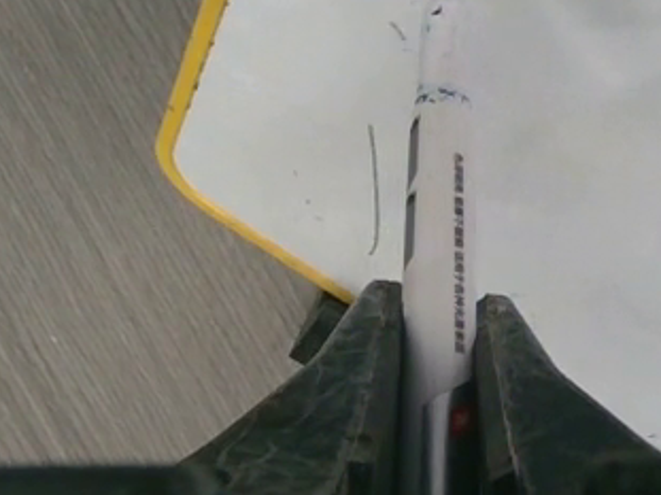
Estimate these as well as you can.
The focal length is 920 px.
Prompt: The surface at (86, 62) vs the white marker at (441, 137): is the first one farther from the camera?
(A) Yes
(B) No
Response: A

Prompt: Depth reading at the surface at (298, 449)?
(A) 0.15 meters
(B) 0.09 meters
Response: B

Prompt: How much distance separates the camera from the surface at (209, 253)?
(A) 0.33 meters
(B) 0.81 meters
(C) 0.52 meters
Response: A

